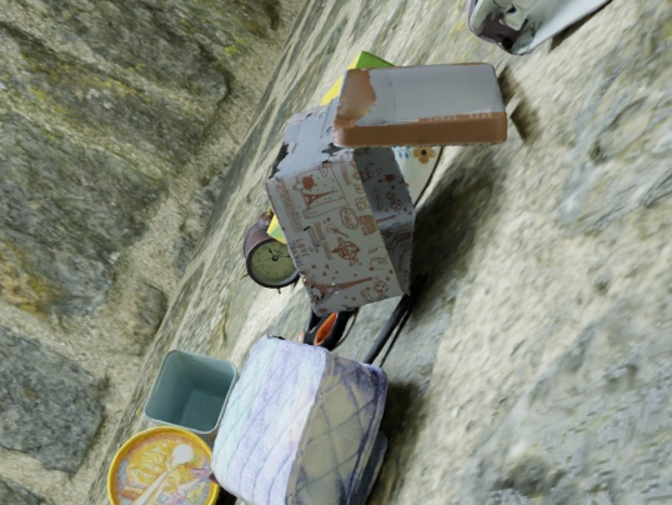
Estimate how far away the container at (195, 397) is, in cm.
134.1
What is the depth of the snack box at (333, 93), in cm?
137.9
